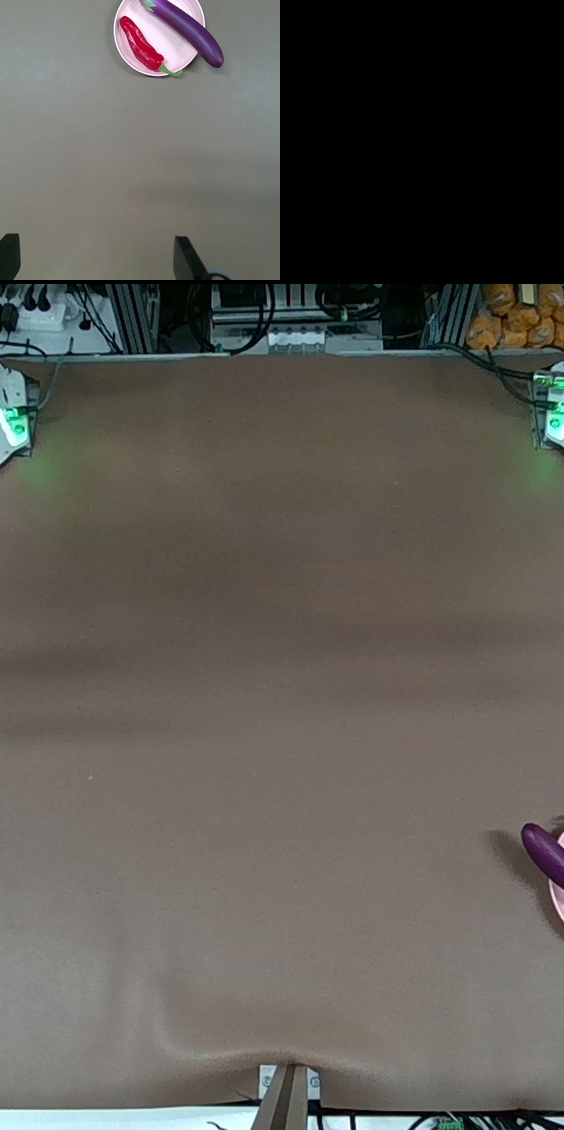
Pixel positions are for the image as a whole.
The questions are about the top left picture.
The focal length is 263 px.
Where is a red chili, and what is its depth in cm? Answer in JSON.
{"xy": [142, 44], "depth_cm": 57.5}
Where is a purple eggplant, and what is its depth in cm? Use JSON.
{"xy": [186, 24], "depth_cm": 55.2}
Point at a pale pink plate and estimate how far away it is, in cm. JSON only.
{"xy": [166, 38], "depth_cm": 59.5}
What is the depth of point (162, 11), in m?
0.556
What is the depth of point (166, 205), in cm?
66.3
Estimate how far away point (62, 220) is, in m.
0.681
